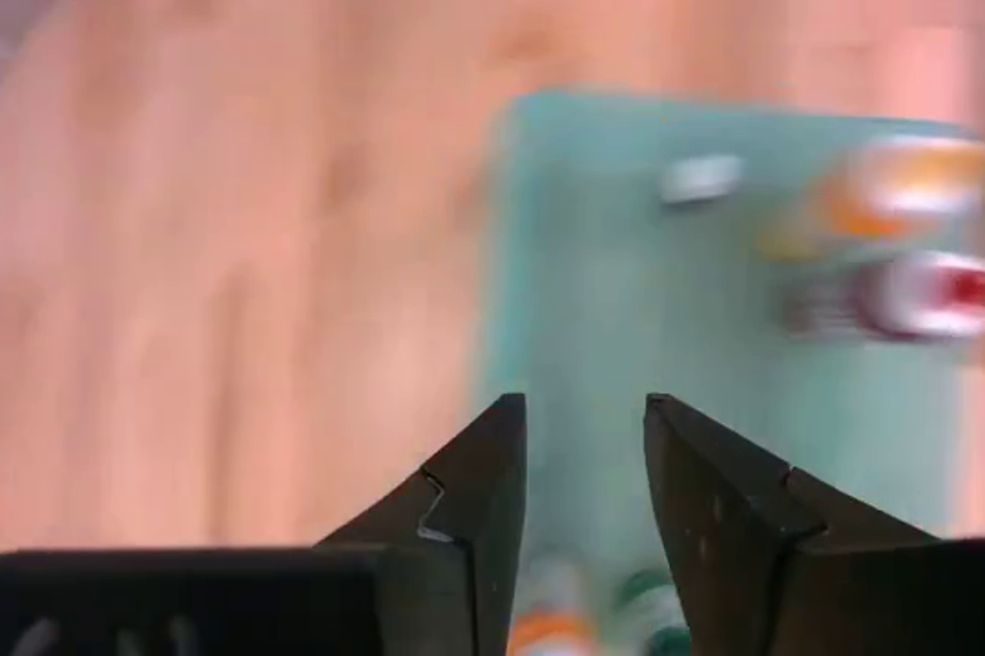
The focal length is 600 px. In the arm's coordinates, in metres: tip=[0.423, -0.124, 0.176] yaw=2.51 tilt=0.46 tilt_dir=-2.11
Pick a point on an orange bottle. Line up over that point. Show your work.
Orange bottle: pixel (891, 183)
Going straight down, the gripper lands at: (581, 402)
Offset right in the image ≈ 0.101 m
Offset up in the image ≈ 0.075 m
Image right, in the arm's axes = (cos(yaw), sin(yaw)) = (cos(2.51), sin(2.51)) = (-0.807, 0.590)
Image up, in the arm's axes = (-sin(yaw), cos(yaw)) = (-0.590, -0.807)
Move = offset right × image right + offset up × image up = 0.101 × (-0.807, 0.590) + 0.075 × (-0.590, -0.807) = (-0.126, -0.001) m
New position = tip + move = (0.423, -0.124) + (-0.126, -0.001) = (0.297, -0.125) m
Length of the move = √((-0.126)² + (-0.001)²) = 0.126 m
Lined up before moving (within 0.02 m)? 0.126 ≥ 0.02, so no
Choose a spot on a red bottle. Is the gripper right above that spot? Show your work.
Red bottle: pixel (918, 290)
Going straight down, the gripper lands at: (581, 402)
Offset right in the image ≈ 0.110 m
Offset up in the image ≈ 0.039 m
Image right, in the arm's axes = (cos(yaw), sin(yaw)) = (cos(2.51), sin(2.51)) = (-0.807, 0.590)
Image up, in the arm's axes = (-sin(yaw), cos(yaw)) = (-0.590, -0.807)
Move = offset right × image right + offset up × image up = 0.110 × (-0.807, 0.590) + 0.039 × (-0.590, -0.807) = (-0.112, 0.033) m
New position = tip + move = (0.423, -0.124) + (-0.112, 0.033) = (0.311, -0.091) m
Length of the move = √((-0.112)² + 0.033²) = 0.117 m
Lined up (within 0.02 m)? 0.117 ≥ 0.02, so no
